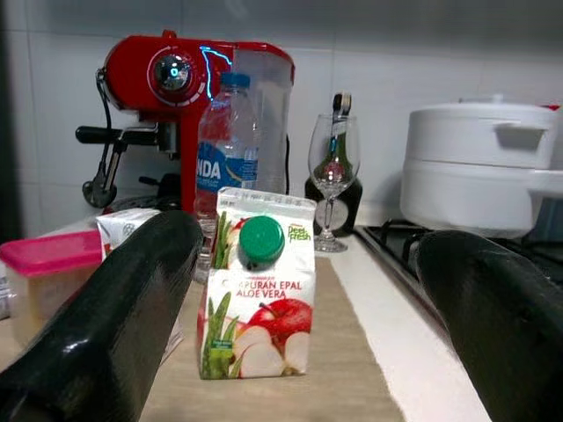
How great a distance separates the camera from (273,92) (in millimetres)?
491

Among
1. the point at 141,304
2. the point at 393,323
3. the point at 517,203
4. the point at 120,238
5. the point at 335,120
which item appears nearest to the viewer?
the point at 141,304

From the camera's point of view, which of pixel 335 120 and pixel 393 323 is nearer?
pixel 393 323

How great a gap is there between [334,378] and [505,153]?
37.7cm

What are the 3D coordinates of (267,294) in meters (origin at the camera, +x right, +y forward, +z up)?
(-0.009, 0.223, -0.054)

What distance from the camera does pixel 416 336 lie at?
292 millimetres

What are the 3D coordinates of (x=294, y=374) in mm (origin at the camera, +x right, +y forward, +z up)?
(8, 229, -107)

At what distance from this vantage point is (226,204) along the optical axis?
0.773 ft

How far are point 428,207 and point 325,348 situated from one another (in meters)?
0.310

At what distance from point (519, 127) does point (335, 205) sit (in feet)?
0.862

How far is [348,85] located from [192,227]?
64.8 centimetres

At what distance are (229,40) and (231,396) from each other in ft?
2.043

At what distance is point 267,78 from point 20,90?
1.671ft

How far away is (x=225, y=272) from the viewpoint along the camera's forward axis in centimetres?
22.6

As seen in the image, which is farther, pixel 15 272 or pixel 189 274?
pixel 15 272

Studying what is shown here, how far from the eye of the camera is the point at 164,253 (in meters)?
0.079

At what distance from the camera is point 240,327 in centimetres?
21.9

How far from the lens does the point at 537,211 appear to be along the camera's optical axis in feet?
1.549

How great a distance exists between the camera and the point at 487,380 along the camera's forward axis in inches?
2.92

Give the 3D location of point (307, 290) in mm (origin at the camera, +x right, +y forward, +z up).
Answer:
(16, 225, -52)

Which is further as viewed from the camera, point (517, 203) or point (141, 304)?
point (517, 203)

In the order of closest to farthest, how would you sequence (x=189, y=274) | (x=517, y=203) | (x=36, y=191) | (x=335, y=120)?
(x=189, y=274) → (x=517, y=203) → (x=335, y=120) → (x=36, y=191)

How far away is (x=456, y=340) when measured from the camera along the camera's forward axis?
8.5 centimetres
